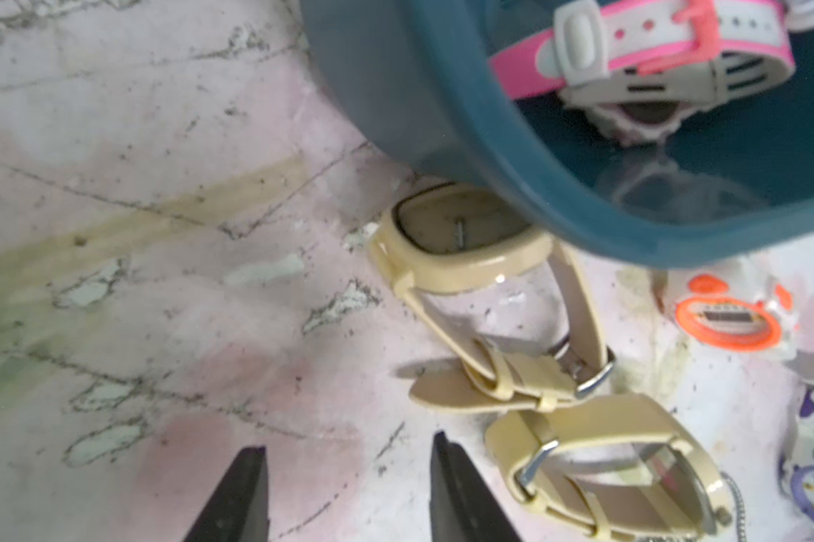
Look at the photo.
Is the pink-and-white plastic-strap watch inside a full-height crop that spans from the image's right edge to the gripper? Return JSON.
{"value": "yes"}
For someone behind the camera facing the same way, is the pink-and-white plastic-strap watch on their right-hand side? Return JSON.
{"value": "yes"}
